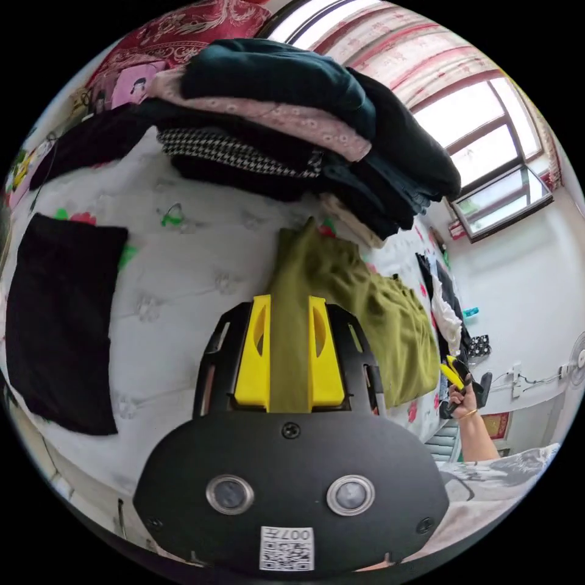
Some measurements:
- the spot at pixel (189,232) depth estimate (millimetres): 289
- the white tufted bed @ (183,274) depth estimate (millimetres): 263
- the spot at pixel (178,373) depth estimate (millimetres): 215
